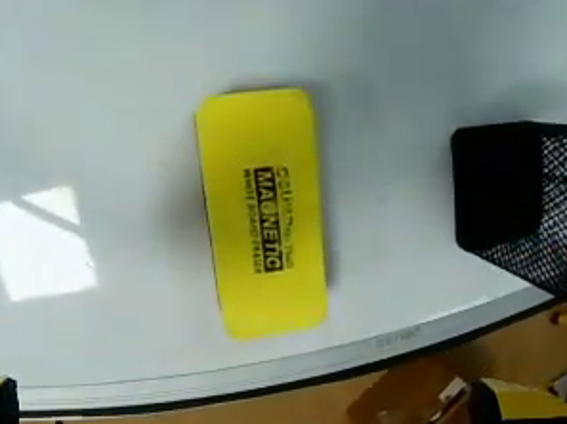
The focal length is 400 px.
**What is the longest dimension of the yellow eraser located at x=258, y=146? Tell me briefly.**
At full length, the yellow eraser located at x=258, y=146 measures close to 10.7 cm.

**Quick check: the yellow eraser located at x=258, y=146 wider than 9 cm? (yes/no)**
No

